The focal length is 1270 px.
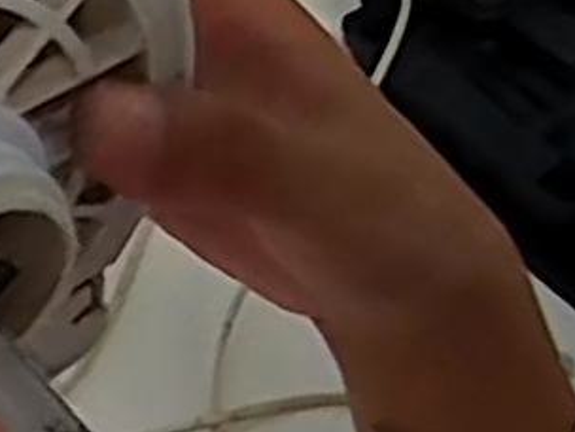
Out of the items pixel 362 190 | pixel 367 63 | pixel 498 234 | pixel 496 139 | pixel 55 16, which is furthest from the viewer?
pixel 367 63

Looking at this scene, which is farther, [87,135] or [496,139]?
[496,139]

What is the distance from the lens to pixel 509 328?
27.8cm

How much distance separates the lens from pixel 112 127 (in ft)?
0.622

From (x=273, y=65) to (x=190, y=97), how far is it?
39mm

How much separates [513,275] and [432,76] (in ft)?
1.044

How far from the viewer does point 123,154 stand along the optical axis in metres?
0.191

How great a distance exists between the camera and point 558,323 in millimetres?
524

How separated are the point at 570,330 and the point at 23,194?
1.286 feet

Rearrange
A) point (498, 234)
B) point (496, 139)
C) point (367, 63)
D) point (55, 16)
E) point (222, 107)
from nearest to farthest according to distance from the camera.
point (55, 16) < point (222, 107) < point (498, 234) < point (496, 139) < point (367, 63)

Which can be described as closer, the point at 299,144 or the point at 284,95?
the point at 299,144

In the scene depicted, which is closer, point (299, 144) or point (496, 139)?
point (299, 144)

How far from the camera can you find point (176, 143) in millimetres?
195

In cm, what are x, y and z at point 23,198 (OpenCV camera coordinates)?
(-3.3, -0.2, 16.2)

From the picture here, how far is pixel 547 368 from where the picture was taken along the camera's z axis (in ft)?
0.958

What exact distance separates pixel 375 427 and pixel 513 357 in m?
0.038

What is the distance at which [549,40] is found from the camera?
60.6 cm

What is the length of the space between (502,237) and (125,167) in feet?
0.362

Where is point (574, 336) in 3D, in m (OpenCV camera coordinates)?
(0.118, 0.049, 0.517)

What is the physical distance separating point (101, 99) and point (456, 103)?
1.293 ft

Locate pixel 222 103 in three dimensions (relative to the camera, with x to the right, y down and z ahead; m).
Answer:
(-0.010, -0.018, 0.200)

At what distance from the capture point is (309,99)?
233 mm

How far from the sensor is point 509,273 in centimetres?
27.7
